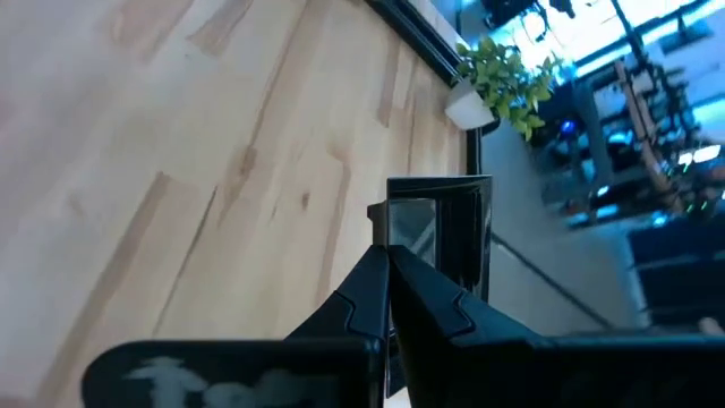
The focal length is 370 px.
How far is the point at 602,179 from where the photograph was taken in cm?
307.9

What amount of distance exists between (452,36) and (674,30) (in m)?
3.976

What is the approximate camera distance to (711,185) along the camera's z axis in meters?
2.987

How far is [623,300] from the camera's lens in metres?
3.975

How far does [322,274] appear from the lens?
1.156ft

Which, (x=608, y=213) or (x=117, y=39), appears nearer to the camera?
(x=117, y=39)

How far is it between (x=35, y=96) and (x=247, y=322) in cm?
21.1

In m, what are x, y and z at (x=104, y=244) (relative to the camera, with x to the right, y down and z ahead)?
(-0.168, 0.028, 0.240)

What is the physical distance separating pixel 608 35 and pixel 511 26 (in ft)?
3.230

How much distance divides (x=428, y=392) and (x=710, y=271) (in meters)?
4.992

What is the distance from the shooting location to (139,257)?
25.2 cm

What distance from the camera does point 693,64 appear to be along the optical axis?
10.613 ft

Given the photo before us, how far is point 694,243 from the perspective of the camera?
12.227ft

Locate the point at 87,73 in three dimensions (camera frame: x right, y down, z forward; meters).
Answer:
(-0.198, -0.092, 0.264)

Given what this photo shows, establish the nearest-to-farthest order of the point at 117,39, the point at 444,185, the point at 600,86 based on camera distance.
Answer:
1. the point at 444,185
2. the point at 117,39
3. the point at 600,86

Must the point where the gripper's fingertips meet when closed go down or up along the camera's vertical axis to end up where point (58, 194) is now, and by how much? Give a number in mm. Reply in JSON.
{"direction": "up", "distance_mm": 23}

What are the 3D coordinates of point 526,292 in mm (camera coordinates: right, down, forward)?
(1138, 633, 2526)

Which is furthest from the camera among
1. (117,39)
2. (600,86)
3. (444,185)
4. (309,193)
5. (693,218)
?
(693,218)

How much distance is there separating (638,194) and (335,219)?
11.962 ft

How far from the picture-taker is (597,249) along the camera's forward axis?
3.902m

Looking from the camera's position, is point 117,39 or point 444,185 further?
point 117,39

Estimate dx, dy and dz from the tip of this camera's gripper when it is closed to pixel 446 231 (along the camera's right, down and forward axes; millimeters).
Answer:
(20, -8, 22)

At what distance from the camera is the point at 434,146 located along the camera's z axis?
569 millimetres

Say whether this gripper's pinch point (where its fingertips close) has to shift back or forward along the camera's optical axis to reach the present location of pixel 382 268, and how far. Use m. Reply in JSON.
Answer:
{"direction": "back", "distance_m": 0.022}

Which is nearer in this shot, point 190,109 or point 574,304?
point 190,109

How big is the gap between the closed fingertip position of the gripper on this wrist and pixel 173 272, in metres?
0.214

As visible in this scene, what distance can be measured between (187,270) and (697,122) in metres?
4.226
